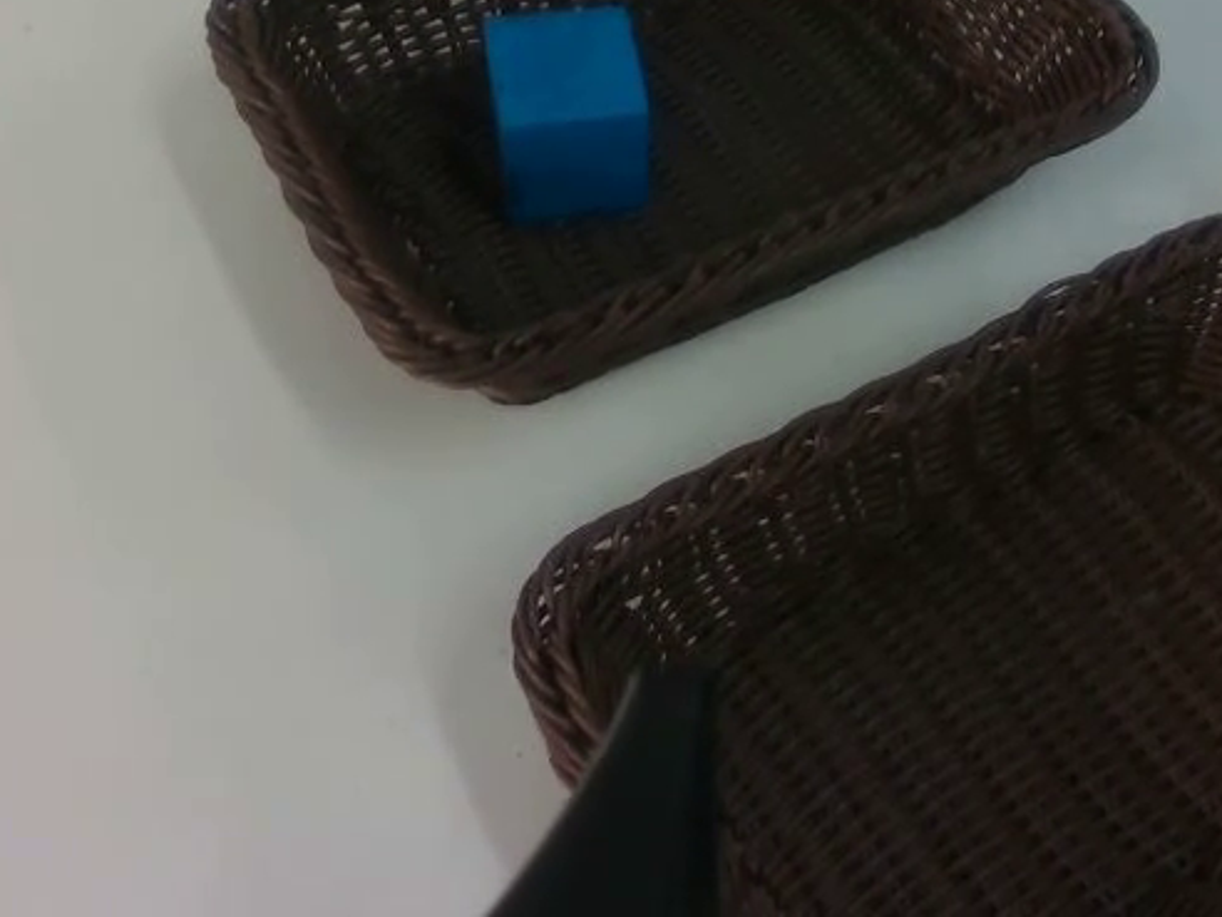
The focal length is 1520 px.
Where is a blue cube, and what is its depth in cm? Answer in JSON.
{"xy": [565, 65], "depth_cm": 50.6}
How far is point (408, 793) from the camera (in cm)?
43.6
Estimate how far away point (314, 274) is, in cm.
53.8
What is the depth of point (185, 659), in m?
0.454
